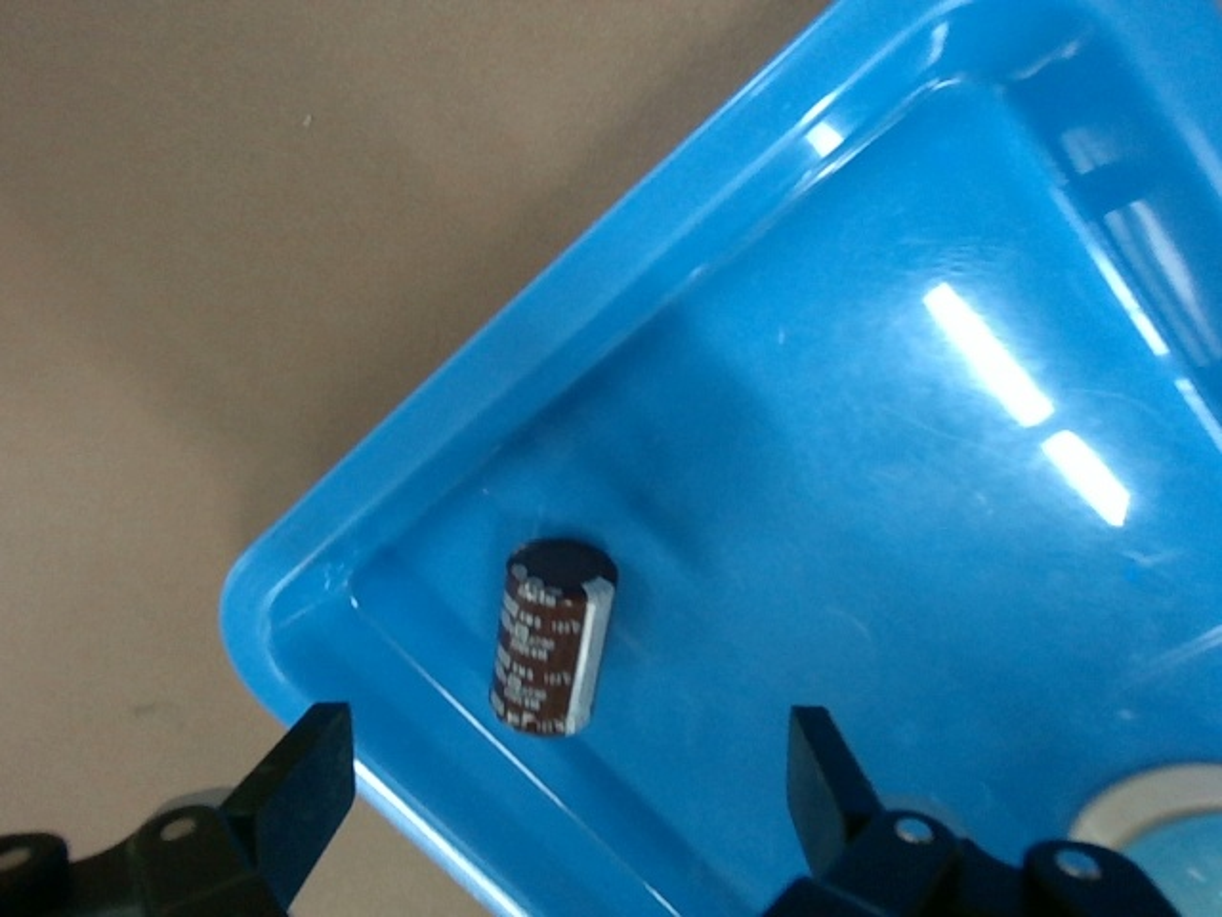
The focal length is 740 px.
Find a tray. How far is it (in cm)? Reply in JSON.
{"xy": [575, 325], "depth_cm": 15.4}
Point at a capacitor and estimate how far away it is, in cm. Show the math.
Location: (552, 635)
Endpoints: (535, 734), (568, 538)
Apparent span = √((568 - 535)² + (734 - 538)²) = 199 px
True span ≈ 5.3 cm
Depth = focal length × true span / apparent span = 740 × 5.3 / 199 = 19.7 cm
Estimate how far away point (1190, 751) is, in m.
0.206
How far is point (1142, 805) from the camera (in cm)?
20.6
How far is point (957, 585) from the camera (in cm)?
19.6
